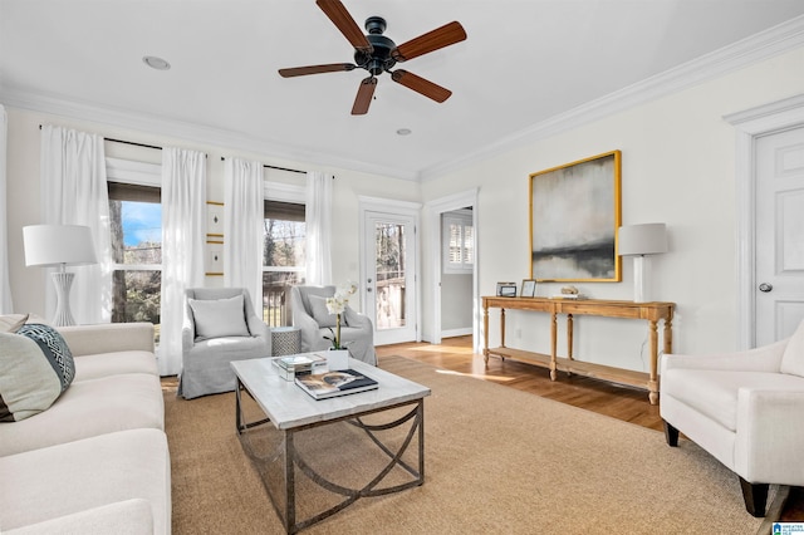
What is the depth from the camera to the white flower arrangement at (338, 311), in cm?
222.0
